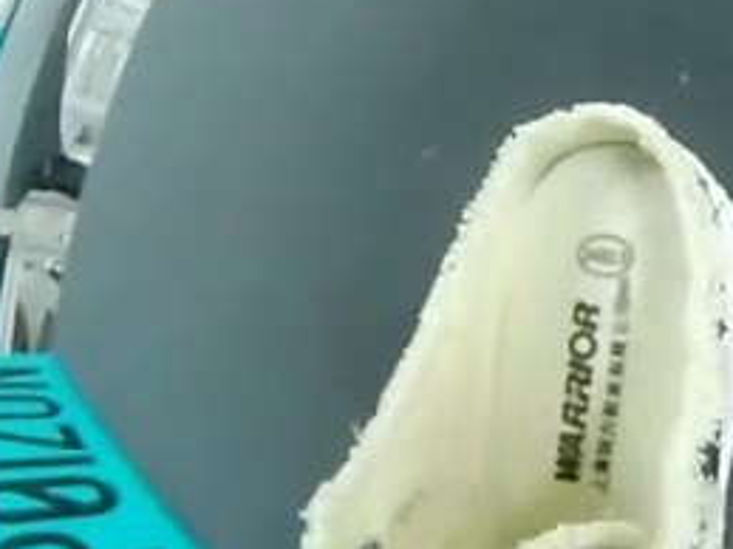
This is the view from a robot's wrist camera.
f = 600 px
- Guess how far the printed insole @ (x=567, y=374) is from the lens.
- 14.2 centimetres
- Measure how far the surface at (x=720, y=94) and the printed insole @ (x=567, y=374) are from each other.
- 10.9 centimetres
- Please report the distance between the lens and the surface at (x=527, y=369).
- 14.7 centimetres
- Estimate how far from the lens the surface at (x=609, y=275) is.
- 14.2 centimetres
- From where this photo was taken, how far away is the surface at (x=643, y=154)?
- 13.8 centimetres
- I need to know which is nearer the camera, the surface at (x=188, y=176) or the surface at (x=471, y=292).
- The surface at (x=471, y=292)
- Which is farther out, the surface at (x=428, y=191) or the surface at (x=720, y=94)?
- The surface at (x=428, y=191)
